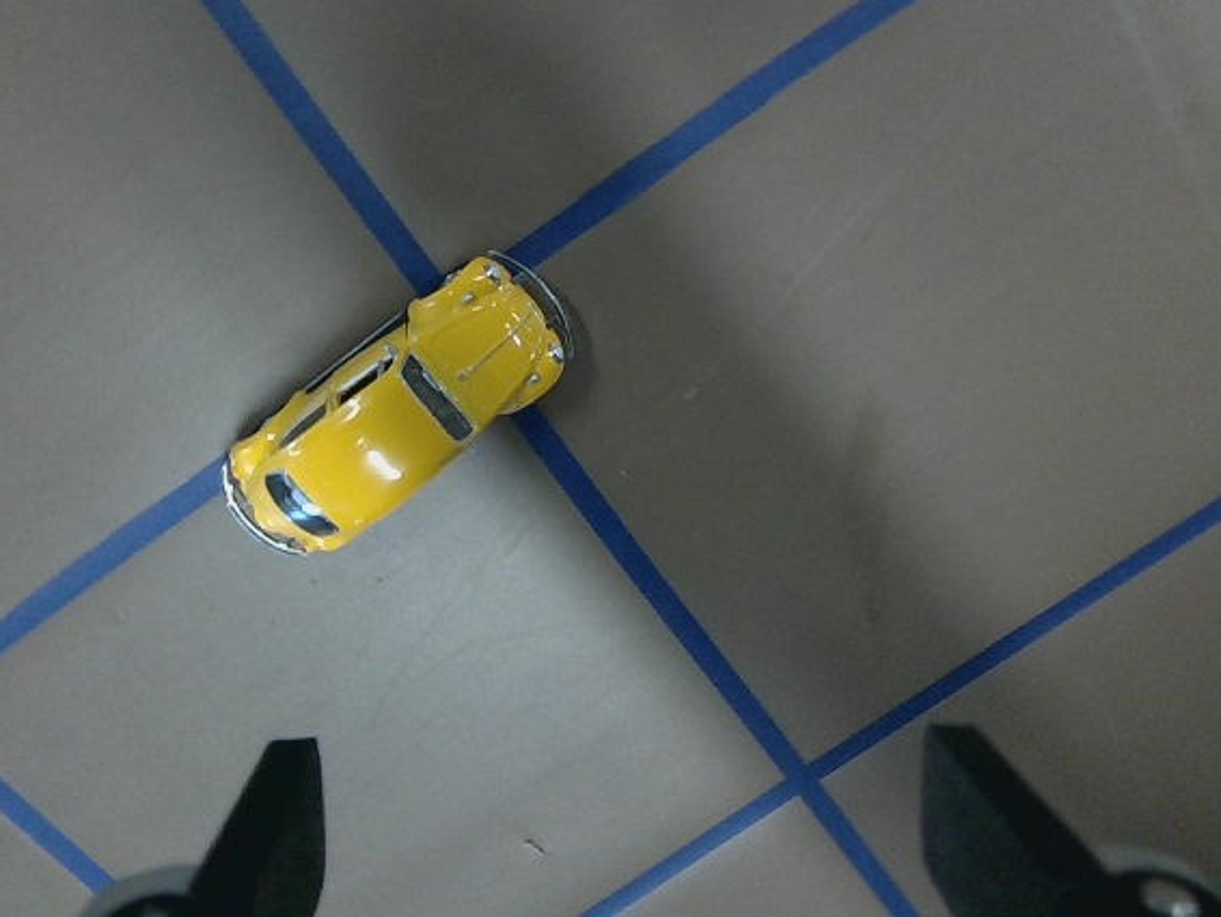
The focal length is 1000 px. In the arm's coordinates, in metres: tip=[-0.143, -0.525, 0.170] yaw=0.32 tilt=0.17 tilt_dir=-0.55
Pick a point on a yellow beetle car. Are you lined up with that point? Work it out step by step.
Yellow beetle car: at (475, 350)
Spot straight below the gripper: (517, 450)
Offset right in the picture ≈ -0.014 m
Offset up in the picture ≈ 0.038 m
Picture right, in the arm's axes = (cos(yaw), sin(yaw)) = (cos(0.32), sin(0.32)) = (0.949, 0.315)
Picture up, in the arm's axes = (-sin(yaw), cos(yaw)) = (-0.315, 0.949)
Move = offset right * picture right + offset up * picture up = -0.014 * (0.949, 0.315) + 0.038 * (-0.315, 0.949) = (-0.025, 0.032) m
Target = tip + move = (-0.143, -0.525) + (-0.025, 0.032) = (-0.168, -0.493) m
Distance to move = sqrt((-0.025)^2 + 0.032^2) = 0.041 m
Lined up (within 0.02 m)? 0.041 >= 0.02, so no
